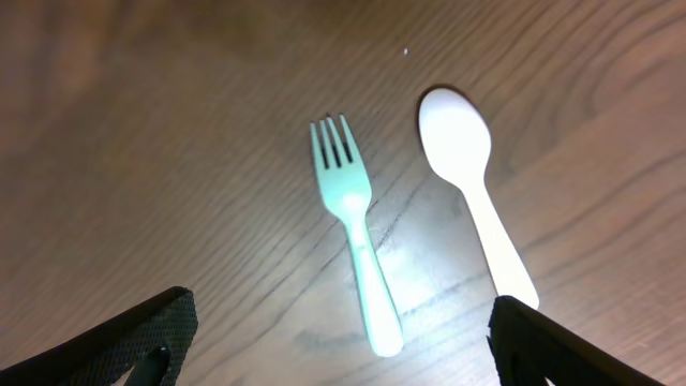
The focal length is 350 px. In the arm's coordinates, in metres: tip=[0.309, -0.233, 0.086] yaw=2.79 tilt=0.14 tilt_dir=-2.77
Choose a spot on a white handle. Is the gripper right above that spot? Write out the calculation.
White handle: at (512, 282)
Spot straight below the gripper: (322, 201)
Error right in the image: about 0.121 m
Error up in the image: about -0.062 m
Image right, in the arm's axes = (cos(yaw), sin(yaw)) = (cos(2.79), sin(2.79)) = (-0.939, 0.344)
Image up, in the arm's axes = (-sin(yaw), cos(yaw)) = (-0.344, -0.939)
Move = error right * image right + error up * image up = 0.121 * (-0.939, 0.344) + (-0.062) * (-0.344, -0.939) = (-0.092, 0.100) m
Target = tip + move = (0.309, -0.233) + (-0.092, 0.100) = (0.217, -0.133) m
Distance to move = sqrt((-0.092)^2 + 0.100^2) = 0.136 m
Lined up (within 0.02 m)? 0.136 >= 0.02, so no
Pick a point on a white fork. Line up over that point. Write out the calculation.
White fork: at (339, 165)
Spot straight below the gripper: (322, 201)
Error right in the image: about 0.009 m
Error up in the image: about 0.018 m
Image right, in the arm's axes = (cos(yaw), sin(yaw)) = (cos(2.79), sin(2.79)) = (-0.939, 0.344)
Image up, in the arm's axes = (-sin(yaw), cos(yaw)) = (-0.344, -0.939)
Move = error right * image right + error up * image up = 0.009 * (-0.939, 0.344) + 0.018 * (-0.344, -0.939) = (-0.015, -0.014) m
Target = tip + move = (0.309, -0.233) + (-0.015, -0.014) = (0.294, -0.247) m
Distance to move = sqrt((-0.015)^2 + (-0.014)^2) = 0.021 m
Lined up before moving (within 0.02 m)? 0.021 >= 0.02, so no
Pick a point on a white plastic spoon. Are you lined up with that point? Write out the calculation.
White plastic spoon: at (453, 129)
Spot straight below the gripper: (322, 201)
Error right in the image: about 0.067 m
Error up in the image: about 0.036 m
Image right, in the arm's axes = (cos(yaw), sin(yaw)) = (cos(2.79), sin(2.79)) = (-0.939, 0.344)
Image up, in the arm's axes = (-sin(yaw), cos(yaw)) = (-0.344, -0.939)
Move = error right * image right + error up * image up = 0.067 * (-0.939, 0.344) + 0.036 * (-0.344, -0.939) = (-0.075, -0.011) m
Target = tip + move = (0.309, -0.233) + (-0.075, -0.011) = (0.234, -0.244) m
Distance to move = sqrt((-0.075)^2 + (-0.011)^2) = 0.076 m
Lined up (within 0.02 m)? 0.076 >= 0.02, so no
